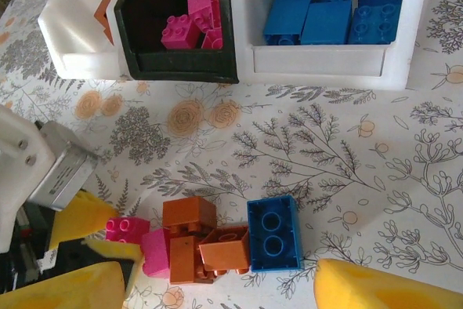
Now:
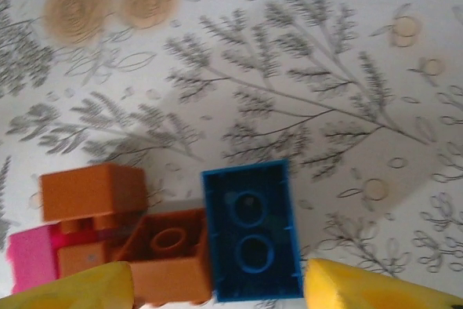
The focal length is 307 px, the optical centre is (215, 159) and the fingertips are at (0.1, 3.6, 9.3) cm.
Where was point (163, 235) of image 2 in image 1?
[225, 236]
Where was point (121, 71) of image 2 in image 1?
[207, 151]
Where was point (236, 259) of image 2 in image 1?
[263, 248]
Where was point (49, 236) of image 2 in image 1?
[165, 233]
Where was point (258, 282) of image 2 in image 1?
[275, 262]
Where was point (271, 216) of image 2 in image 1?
[284, 226]
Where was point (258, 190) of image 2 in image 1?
[277, 212]
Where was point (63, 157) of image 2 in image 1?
[171, 197]
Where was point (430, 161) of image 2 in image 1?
[382, 201]
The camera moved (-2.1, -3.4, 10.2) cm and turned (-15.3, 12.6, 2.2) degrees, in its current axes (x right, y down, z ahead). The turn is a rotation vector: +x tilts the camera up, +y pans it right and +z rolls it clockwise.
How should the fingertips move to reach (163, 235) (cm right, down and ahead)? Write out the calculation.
Same point in image 1: (225, 236)
Lens distortion: small
Corrected for the turn = (225, 236) rotated by (15.3, -12.6, -2.2) degrees = (159, 154)
Parallax in y = 154 - 235 = -81 px
Pixels from centre = 154 - 159 = -5 px
Depth = (focal length × move down - pixels from centre × move ahead) / parallax = (307 × (-3.4) - (-5) × 10.2) / (-81) = (-1043.8 - (-51)) / (-81) = -992.8 / (-81) = 12.3 cm
Right of the camera = (x - centre x) × depth / focal length = (163 - 215) × 12.3 / 307 = -2.1 cm
Down from the camera = (y - centre y) × depth / focal length = (235 - 159) × 12.3 / 307 = 3.0 cm
From the fingertips = (right, down, depth) - fingertips = (-2.1, 3.0, 12.3) - (0.1, 3.6, 9.3) = (-2.2, -0.6, 3.0) cm
Between the fingers? no
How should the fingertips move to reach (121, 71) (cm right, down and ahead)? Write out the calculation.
Same point in image 1: (207, 151)
Lens distortion: small, but the parallax is too slight for a reliable depth
Depth ≈ 15.4 cm
Right of the camera = (x - centre x) × depth / focal length = (121 - 215) × 15.4 / 307 = -4.7 cm
Down from the camera = (y - centre y) × depth / focal length = (71 - 159) × 15.4 / 307 = -4.4 cm
From the fingertips = (right, down, depth) - fingertips = (-4.7, -4.4, 15.4) - (0.1, 3.6, 9.3) = (-4.8, -8.0, 6.1) cm
Between the fingers? no
